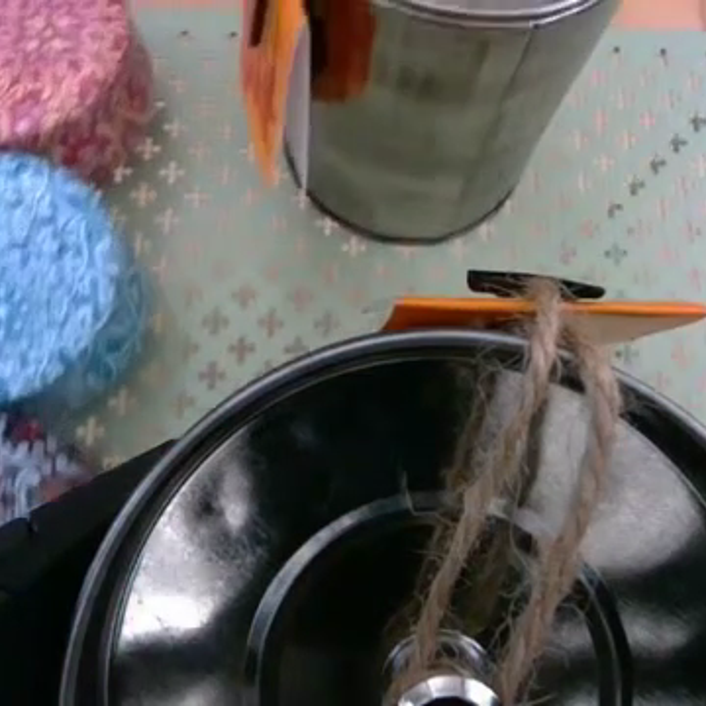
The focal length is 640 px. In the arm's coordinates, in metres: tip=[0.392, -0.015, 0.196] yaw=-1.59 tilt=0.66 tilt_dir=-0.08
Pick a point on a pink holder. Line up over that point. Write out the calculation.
Pink holder: pixel (20, 71)
Spot straight below the gripper: (405, 469)
Offset right in the image ≈ -0.091 m
Offset up in the image ≈ 0.101 m
Image right, in the arm's axes = (cos(yaw), sin(yaw)) = (cos(-1.59), sin(-1.59)) = (-0.019, -1.000)
Image up, in the arm's axes = (-sin(yaw), cos(yaw)) = (1.000, -0.019)
Move = offset right * image right + offset up * image up = -0.091 * (-0.019, -1.000) + 0.101 * (1.000, -0.019) = (0.103, 0.089) m
Target = tip + move = (0.392, -0.015) + (0.103, 0.089) = (0.495, 0.074) m
Length of the move = sqrt(0.103^2 + 0.089^2) = 0.136 m
Lined up before the move (within 0.02 m)? 0.136 >= 0.02, so no
